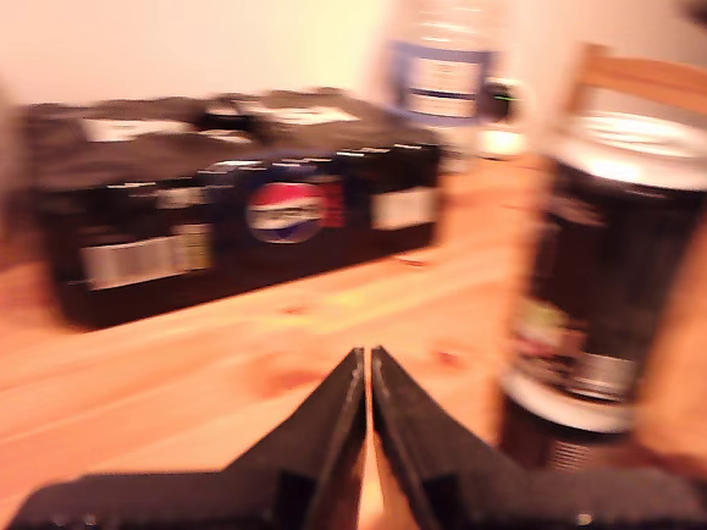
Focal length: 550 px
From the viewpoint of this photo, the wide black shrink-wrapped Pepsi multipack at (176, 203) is 43.1 centimetres away.
